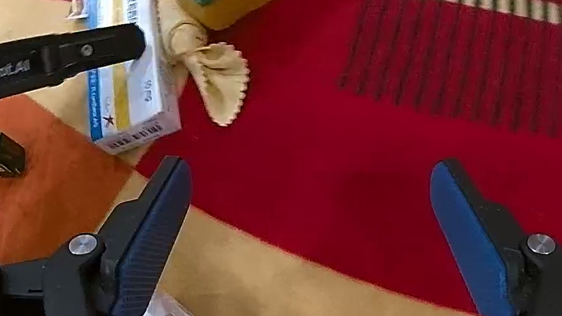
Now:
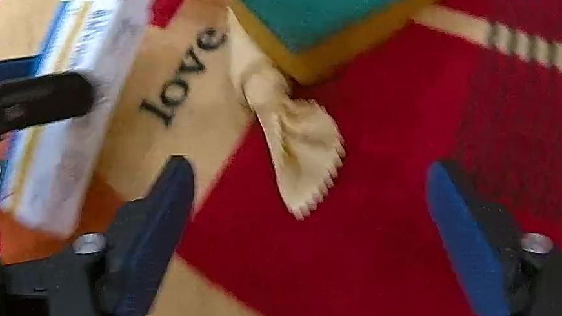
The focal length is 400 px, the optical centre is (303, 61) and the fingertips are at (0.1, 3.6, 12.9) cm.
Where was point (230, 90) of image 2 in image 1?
[162, 46]
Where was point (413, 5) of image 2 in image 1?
out of view
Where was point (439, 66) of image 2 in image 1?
[328, 6]
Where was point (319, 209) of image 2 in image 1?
[237, 121]
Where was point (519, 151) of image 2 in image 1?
[398, 62]
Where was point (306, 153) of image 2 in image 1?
[223, 81]
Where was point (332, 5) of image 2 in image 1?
out of view
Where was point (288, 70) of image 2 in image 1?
[204, 22]
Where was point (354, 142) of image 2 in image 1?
[260, 68]
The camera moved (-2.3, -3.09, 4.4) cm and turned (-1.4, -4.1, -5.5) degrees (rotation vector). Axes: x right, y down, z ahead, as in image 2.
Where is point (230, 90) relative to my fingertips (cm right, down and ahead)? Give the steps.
Match in image 1: (162, 46)
Lens distortion: small
With the camera's turn undone = (162, 46) rotated by (1.4, 4.1, 5.5) degrees = (196, 25)
Disparity in y = 25 - 90 = -65 px
Pixels from centre = 25 - 61 = -36 px
Depth = (focal length · move down - pixels from centre · move ahead) / disparity = (400 · (-3.09) - (-36) · 4.4) / (-65) = (-1236 - (-158.4)) / (-65) = -1077.6 / (-65) = 16.6 cm
Right of the camera = (x - centre x) · depth / focal length = (230 - 303) · 16.6 / 400 = -3.0 cm
Down from the camera = (y - centre y) · depth / focal length = (90 - 61) · 16.6 / 400 = 1.2 cm
Offset = (right, down, depth) - fingertips = (-3.0, 1.2, 16.6) - (0.1, 3.6, 12.9) = (-3.1, -2.4, 3.7) cm
Would closing now pinch that exact spot? no
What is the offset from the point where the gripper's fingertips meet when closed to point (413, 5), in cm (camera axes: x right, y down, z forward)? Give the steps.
Match in image 1: out of view, so can't triangulate
Depth by eye ≈ 15.0 cm
Right of the camera ≈ 4.3 cm
Down from the camera ≈ -2.2 cm
Offset = (right, down, depth) - fingertips = (4.3, -2.2, 15.0) - (0.1, 3.6, 12.9) = (4.2, -5.8, 2.1) cm
Would closing now pinch that exact spot? no
